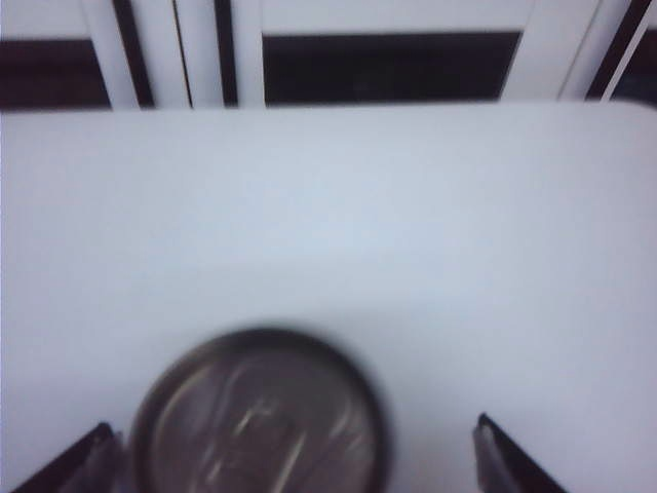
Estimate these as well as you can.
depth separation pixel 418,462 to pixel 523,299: 7 centimeters
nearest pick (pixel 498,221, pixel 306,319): Pixel 306,319
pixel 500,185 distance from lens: 36 centimeters
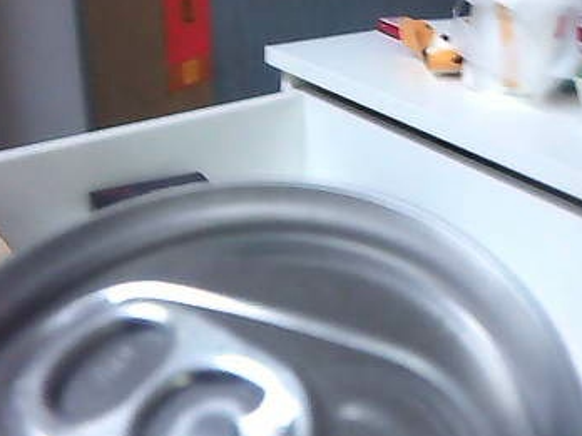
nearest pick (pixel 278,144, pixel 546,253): Pixel 546,253
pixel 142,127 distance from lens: 68 centimeters
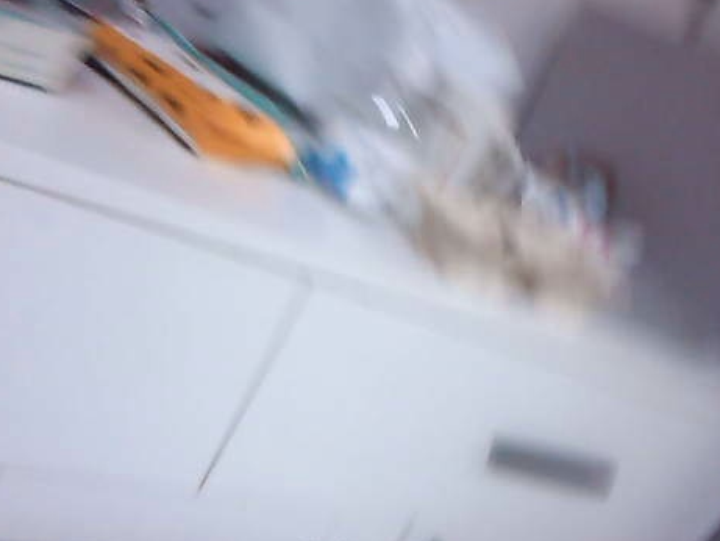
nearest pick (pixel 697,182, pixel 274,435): Pixel 274,435
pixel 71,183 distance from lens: 39 centimeters
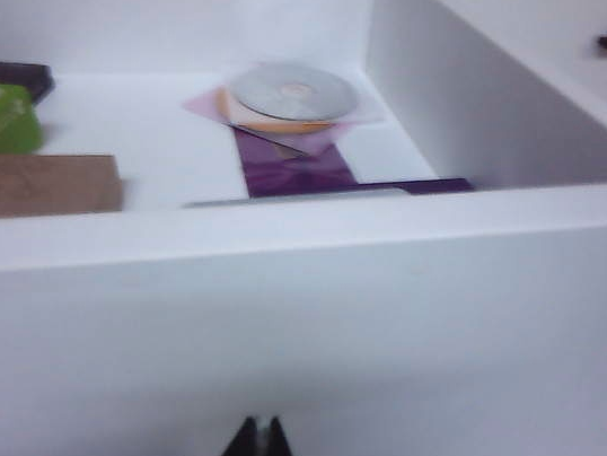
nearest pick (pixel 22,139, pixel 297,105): Pixel 22,139
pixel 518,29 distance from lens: 55 centimeters
